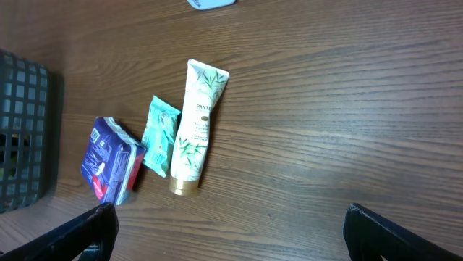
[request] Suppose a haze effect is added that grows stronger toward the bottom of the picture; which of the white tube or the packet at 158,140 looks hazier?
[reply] The packet.
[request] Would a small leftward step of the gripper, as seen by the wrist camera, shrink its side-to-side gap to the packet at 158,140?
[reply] Yes.
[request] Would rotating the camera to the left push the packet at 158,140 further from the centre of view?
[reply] No.
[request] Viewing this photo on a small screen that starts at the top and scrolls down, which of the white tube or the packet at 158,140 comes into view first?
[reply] The white tube.
